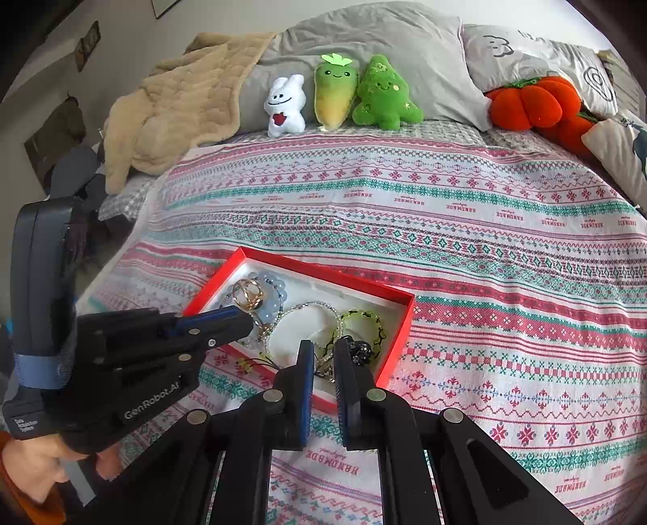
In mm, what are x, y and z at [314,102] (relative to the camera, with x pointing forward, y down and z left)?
(492, -445, 25)

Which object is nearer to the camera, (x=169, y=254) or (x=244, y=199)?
(x=169, y=254)

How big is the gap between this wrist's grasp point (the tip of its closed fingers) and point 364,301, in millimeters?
68

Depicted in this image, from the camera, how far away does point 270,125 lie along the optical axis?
55.2 cm

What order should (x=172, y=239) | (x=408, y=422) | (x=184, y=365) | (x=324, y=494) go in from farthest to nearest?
(x=172, y=239) > (x=324, y=494) > (x=184, y=365) > (x=408, y=422)

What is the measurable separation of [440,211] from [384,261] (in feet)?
0.392

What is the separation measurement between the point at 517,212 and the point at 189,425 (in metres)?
0.376

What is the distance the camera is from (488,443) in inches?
1.98

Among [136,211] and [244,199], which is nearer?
[244,199]

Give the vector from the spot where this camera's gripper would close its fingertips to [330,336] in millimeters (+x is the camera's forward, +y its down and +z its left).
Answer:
(54, 2, -3)

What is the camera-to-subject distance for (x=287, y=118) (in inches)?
20.75

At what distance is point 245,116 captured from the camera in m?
0.611

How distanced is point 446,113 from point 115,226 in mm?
1391

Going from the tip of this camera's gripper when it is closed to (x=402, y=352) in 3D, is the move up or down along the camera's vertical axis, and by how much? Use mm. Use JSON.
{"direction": "down", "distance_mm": 20}

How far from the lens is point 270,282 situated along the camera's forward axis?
21.2cm

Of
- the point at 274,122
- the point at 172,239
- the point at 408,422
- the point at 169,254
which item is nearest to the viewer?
the point at 408,422

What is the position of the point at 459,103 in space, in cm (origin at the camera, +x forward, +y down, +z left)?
(45.4, -47.3, -35.5)

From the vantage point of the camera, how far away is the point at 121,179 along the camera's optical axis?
762mm

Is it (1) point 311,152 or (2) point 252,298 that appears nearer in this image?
(2) point 252,298

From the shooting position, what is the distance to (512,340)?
164mm

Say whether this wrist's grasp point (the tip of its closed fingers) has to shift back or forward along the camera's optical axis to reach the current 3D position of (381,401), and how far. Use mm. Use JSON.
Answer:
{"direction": "back", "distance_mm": 55}

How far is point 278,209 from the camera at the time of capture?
1.093 ft

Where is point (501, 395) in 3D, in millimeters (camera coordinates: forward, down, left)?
(143, 87, -137)

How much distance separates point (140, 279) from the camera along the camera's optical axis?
30.8cm

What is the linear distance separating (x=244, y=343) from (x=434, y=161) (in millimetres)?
350

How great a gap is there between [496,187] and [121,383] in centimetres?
41.7

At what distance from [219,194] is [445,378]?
0.467m
